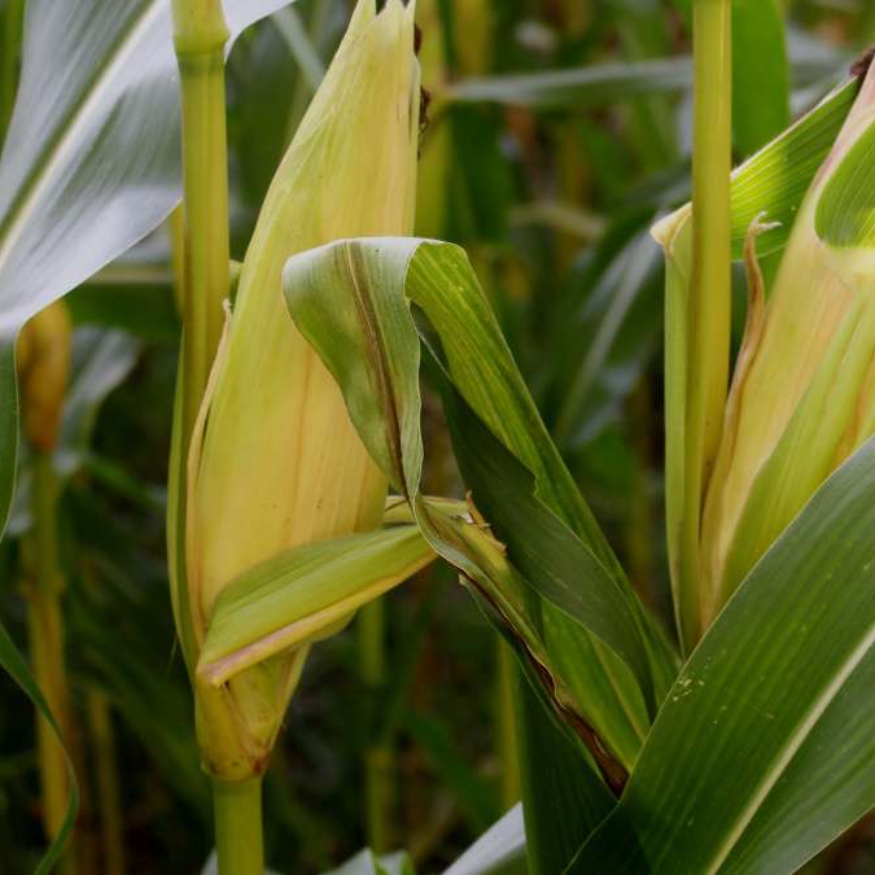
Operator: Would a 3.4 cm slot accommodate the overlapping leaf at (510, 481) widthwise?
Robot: nope
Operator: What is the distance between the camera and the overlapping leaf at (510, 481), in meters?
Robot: 0.72
